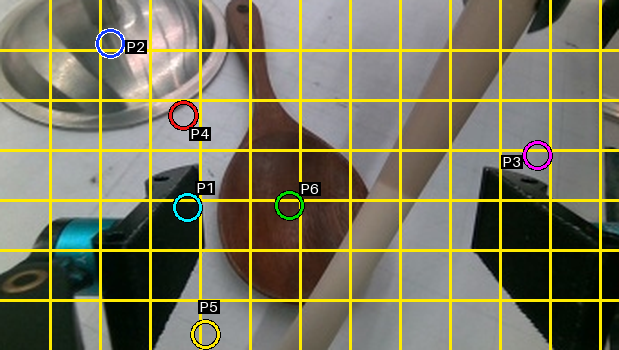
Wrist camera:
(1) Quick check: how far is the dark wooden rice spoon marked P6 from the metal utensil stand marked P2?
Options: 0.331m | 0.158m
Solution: 0.158m
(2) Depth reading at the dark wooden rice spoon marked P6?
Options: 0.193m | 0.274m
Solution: 0.193m
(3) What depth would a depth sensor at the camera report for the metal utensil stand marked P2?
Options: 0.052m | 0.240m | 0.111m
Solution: 0.240m
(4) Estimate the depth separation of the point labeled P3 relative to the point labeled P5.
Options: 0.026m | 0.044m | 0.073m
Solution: 0.073m
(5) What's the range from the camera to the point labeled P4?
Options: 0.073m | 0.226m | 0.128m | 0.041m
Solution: 0.226m
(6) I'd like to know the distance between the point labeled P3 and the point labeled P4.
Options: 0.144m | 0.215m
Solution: 0.215m
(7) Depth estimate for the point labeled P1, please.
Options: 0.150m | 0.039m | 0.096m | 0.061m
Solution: 0.096m
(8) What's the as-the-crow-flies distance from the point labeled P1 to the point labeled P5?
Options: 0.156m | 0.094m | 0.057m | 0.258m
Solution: 0.094m
